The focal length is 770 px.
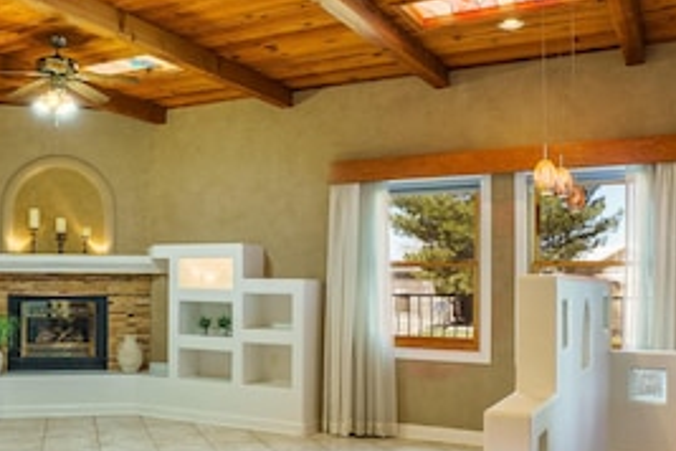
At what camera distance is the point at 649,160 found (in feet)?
18.7

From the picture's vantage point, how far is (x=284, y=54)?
6.02m

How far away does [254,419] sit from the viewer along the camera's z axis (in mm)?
6563

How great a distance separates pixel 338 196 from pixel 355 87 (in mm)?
963

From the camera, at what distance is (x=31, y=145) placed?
285 inches

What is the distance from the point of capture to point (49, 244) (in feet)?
24.4

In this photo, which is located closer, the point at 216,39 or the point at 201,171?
the point at 216,39

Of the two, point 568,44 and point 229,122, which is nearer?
point 568,44

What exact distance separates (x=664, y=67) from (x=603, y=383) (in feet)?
7.87

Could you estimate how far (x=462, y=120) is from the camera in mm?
6388

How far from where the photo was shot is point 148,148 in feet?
25.2

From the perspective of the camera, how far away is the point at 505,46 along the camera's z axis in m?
5.90

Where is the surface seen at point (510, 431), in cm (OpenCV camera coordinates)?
(59, 73, 276)

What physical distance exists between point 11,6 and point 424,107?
3.29 meters

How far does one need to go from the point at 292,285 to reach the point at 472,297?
58.5 inches

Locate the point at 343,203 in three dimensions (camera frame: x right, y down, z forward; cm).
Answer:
(2, -17, 664)

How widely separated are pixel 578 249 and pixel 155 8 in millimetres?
3525

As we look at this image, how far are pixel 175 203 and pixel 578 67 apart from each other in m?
3.82

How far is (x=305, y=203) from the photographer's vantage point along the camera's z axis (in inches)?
274

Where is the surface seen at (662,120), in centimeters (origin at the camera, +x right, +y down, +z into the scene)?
(226, -73, 579)

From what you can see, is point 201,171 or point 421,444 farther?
point 201,171
